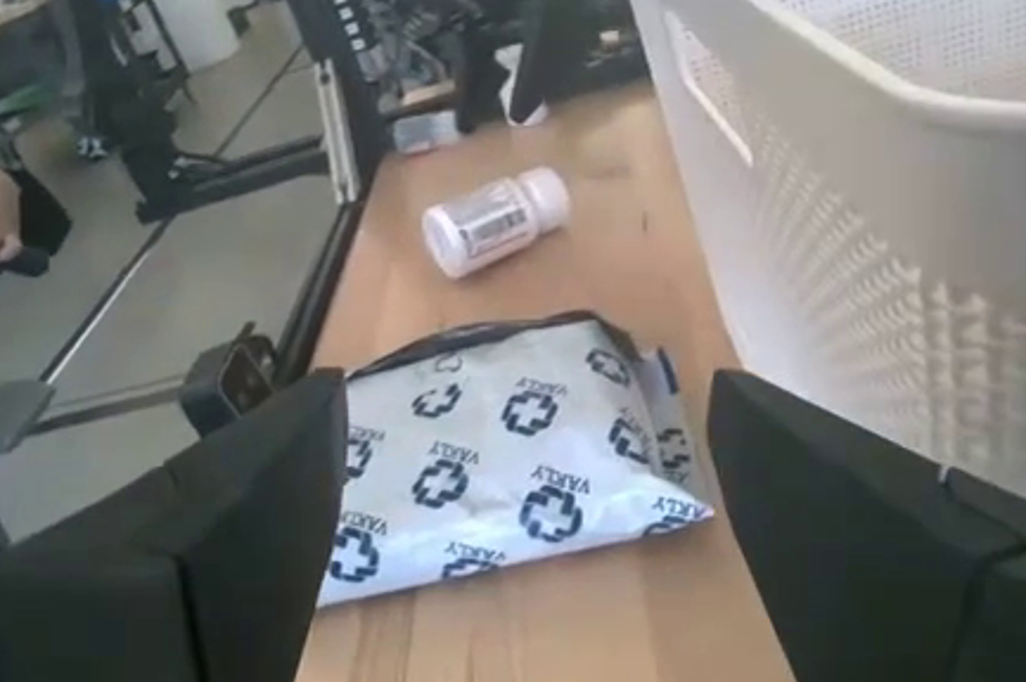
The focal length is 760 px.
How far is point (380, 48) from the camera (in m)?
0.776
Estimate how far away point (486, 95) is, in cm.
80.0
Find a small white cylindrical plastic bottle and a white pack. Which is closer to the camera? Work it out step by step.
Small white cylindrical plastic bottle: pixel (501, 216), depth ≈ 51.9 cm
White pack: pixel (522, 448), depth ≈ 31.3 cm
Comparison: 31.3 < 51.9
Closer to the camera: white pack
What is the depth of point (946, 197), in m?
0.088
